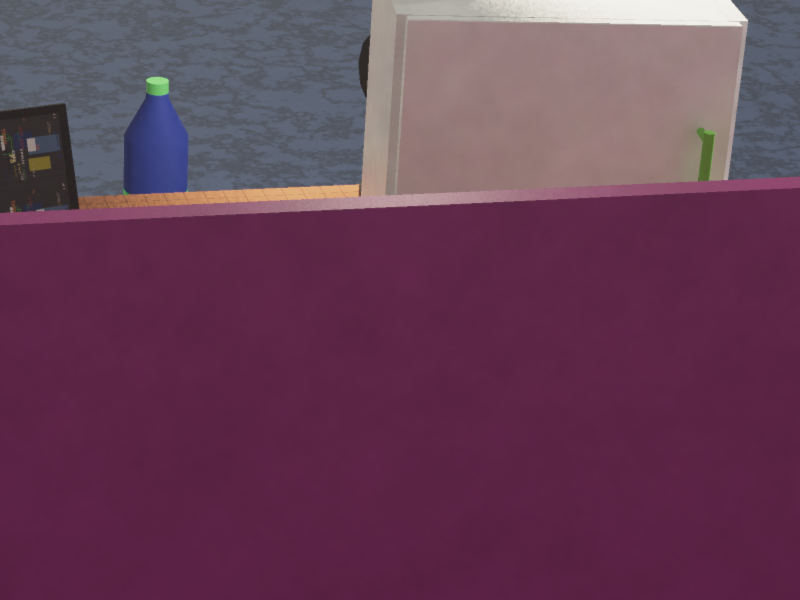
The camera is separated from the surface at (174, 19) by 6.10 m.
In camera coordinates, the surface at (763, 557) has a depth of 1.71 m.
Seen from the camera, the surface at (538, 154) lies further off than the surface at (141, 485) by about 0.68 m.
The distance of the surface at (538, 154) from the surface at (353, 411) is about 0.71 m.
